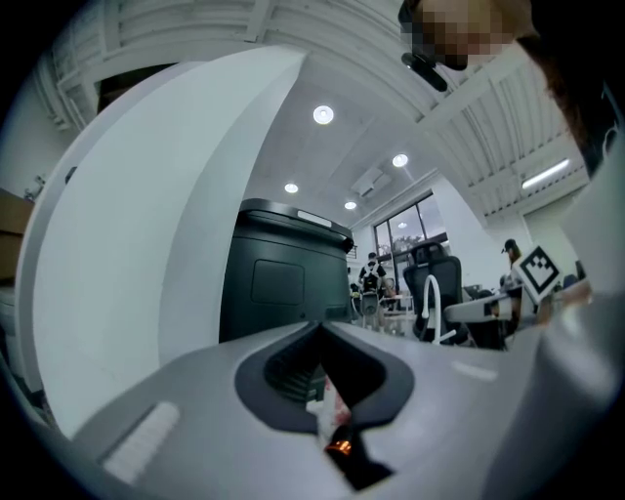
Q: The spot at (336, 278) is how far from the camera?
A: That's 1.8 ft.
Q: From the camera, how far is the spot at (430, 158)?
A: The depth is 12.7 ft.
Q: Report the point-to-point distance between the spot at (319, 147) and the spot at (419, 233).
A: 15.7 ft
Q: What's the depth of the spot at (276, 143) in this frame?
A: About 12.9 ft from the camera.
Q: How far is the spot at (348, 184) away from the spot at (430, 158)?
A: Somewhere around 10.4 ft.
